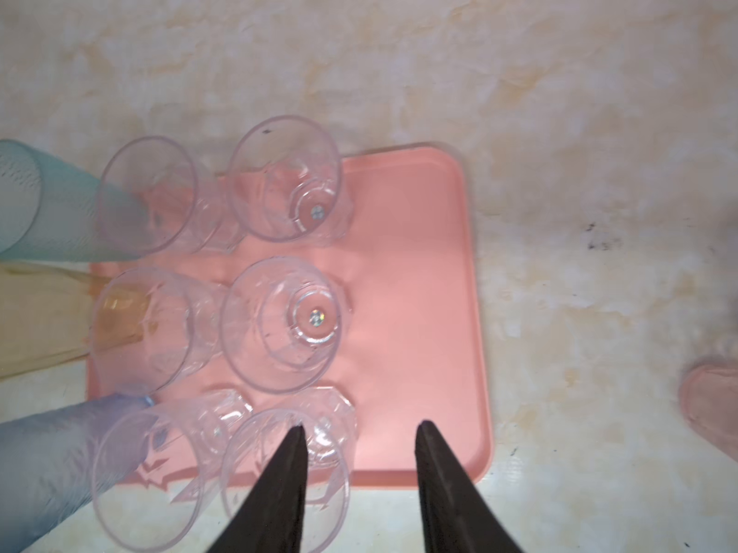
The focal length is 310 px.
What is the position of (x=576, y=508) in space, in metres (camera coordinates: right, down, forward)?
(0.163, 0.169, 0.256)

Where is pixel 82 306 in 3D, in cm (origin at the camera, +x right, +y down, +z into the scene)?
(-22.7, 2.2, 24.1)

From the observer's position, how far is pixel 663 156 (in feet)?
0.860

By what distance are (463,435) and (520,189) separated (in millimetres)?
204

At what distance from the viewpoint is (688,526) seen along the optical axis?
24.6 centimetres

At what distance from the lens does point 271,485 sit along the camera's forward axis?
0.071 m

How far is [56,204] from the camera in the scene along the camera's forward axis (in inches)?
8.28

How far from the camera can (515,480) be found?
262 millimetres

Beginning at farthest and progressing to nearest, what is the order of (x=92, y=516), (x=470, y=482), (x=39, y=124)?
(x=39, y=124) > (x=92, y=516) > (x=470, y=482)

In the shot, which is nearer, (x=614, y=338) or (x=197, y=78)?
(x=614, y=338)

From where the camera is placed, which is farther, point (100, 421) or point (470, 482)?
point (100, 421)

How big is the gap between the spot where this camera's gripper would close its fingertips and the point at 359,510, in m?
0.230

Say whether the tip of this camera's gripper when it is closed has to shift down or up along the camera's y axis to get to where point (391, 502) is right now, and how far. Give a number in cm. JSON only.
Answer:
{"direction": "down", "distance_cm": 13.4}

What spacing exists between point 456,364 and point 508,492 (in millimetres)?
103

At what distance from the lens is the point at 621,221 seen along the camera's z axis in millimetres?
263

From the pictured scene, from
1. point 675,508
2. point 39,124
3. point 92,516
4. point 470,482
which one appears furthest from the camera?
point 39,124

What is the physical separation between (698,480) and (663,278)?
14.3 centimetres

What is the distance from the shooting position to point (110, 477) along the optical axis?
23.3 cm

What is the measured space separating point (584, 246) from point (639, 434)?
14.3cm

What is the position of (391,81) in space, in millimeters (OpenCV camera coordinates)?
(22, -180, 297)

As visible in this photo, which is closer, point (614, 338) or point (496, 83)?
point (614, 338)

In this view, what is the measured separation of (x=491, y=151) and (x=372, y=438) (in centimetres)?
26.2

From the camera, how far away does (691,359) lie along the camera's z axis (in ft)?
0.825

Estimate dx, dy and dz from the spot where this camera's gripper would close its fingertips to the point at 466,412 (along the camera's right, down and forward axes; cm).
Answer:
(8.4, 5.9, 17.0)

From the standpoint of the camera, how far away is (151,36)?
33.7cm

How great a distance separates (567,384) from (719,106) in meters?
0.250

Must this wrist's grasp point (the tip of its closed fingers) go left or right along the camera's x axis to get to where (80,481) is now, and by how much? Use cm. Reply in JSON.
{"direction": "left", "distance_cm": 20.5}
